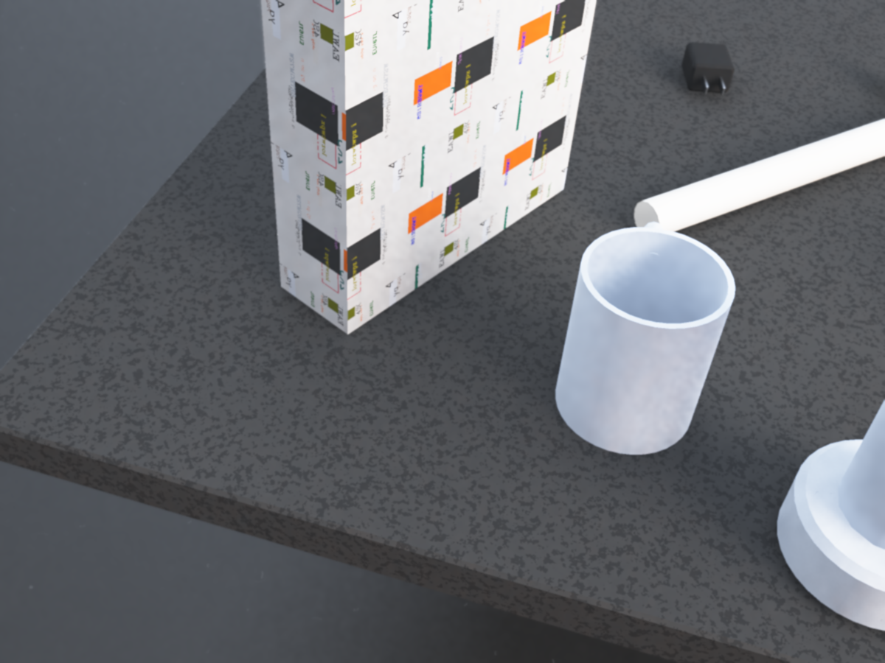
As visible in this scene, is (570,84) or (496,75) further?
(570,84)

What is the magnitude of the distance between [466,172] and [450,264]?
0.210ft

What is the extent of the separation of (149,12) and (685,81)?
1.58 meters

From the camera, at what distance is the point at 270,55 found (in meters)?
0.48

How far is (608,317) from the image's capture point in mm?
461

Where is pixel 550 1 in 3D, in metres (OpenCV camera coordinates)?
(0.058, -0.178, 0.545)

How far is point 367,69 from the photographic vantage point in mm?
459

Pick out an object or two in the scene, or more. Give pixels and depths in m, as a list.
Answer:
- mug (633, 359): 0.467 m

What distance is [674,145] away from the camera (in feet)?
2.36

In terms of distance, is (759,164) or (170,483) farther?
(759,164)

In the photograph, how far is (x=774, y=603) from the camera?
45.5cm

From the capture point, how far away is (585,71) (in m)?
0.79

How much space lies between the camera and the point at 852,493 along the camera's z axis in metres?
0.44

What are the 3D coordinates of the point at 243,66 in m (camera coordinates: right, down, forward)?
(-0.382, -0.508, 1.939)

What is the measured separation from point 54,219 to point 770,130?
1187mm

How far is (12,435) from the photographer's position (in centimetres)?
50.1

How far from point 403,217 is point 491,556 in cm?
18.8

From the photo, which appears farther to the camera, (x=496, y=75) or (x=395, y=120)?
(x=496, y=75)
